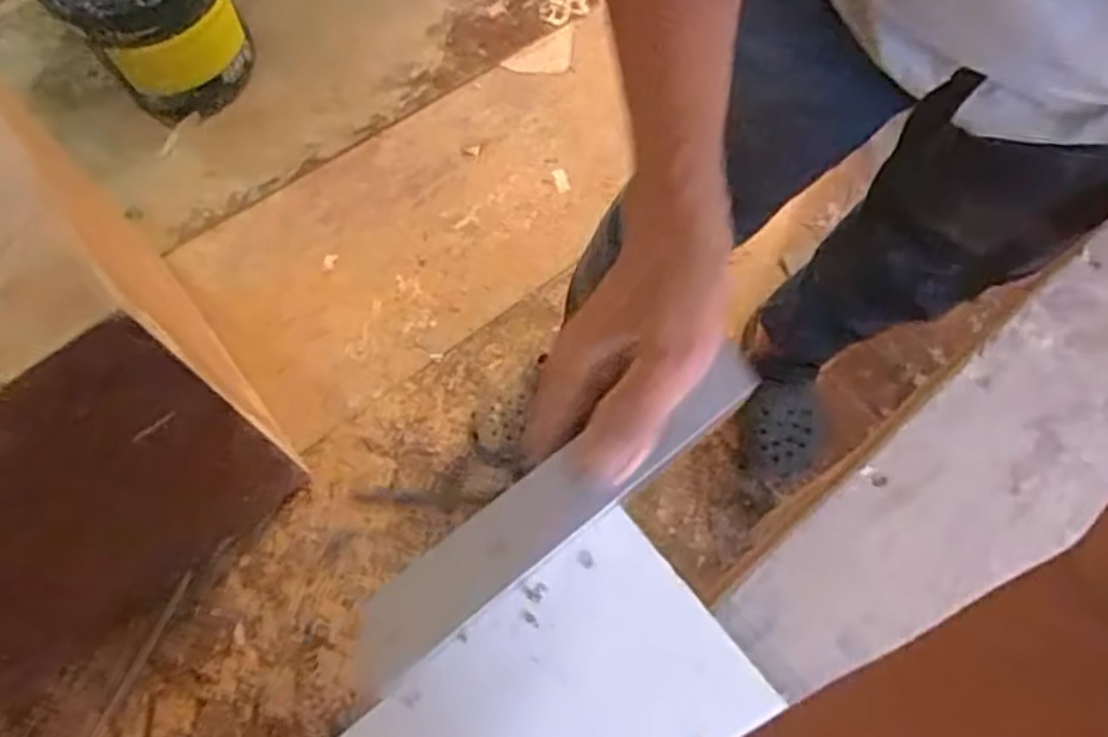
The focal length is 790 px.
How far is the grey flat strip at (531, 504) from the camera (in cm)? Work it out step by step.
Endpoints: (353, 666), (739, 350)
Actual size ≈ 21.4 cm
Apparent size = √((739 - 353)² + (666 - 350)²) = 499 px
Depth = focal length × actual size / apparent size = 790 × 21.4 / 499 = 33.9 cm
